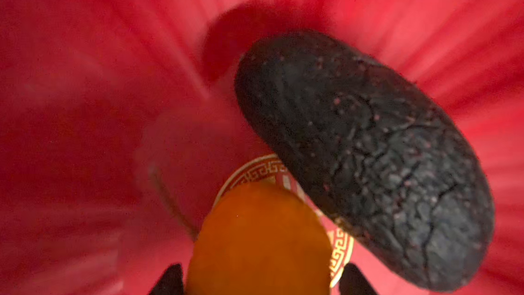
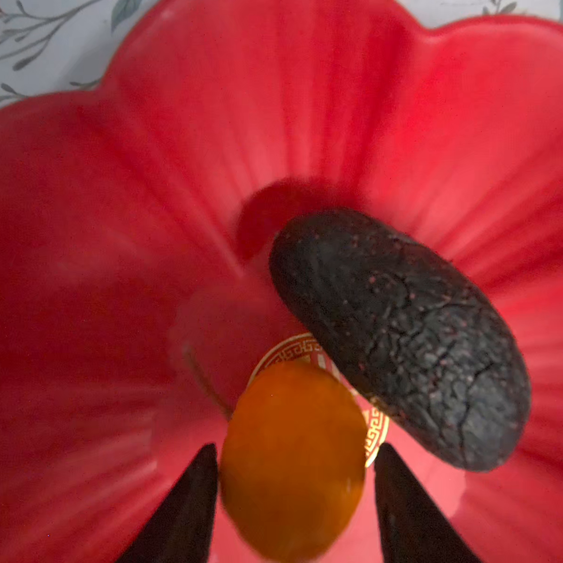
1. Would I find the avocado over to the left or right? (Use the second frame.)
right
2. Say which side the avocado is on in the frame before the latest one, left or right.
right
